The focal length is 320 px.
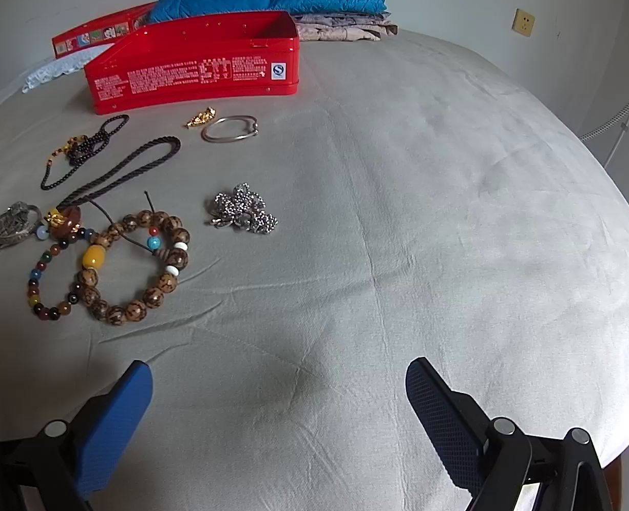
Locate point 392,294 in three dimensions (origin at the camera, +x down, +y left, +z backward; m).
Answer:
(0.021, -0.044, -0.173)

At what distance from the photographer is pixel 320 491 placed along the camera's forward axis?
107 mm

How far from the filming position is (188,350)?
13.9cm

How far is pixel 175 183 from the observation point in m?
0.21

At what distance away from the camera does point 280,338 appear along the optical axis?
14.9 centimetres

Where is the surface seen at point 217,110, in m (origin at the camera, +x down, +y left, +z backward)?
(-0.148, 0.094, -0.284)

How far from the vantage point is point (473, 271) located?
190 millimetres

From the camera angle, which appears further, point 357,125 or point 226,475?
point 357,125

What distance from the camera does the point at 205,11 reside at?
441 mm

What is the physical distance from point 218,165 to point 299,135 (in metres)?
0.08

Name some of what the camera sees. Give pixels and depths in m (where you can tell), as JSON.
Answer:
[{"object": "open red tin", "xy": [197, 68], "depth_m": 0.272}, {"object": "dark bead necklace", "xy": [84, 148]}, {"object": "silver ring bangle", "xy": [229, 130]}, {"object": "wooden ring pendant", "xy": [115, 173]}, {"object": "gold charm", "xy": [201, 118], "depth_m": 0.264}]

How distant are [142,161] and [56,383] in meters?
0.18

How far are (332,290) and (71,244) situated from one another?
6.96 inches

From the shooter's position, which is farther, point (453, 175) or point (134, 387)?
point (453, 175)

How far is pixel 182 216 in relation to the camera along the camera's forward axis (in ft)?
0.63

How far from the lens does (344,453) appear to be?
11.9cm

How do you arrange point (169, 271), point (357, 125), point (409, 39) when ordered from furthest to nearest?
point (409, 39) > point (357, 125) > point (169, 271)

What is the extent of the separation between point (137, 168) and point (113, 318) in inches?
5.49
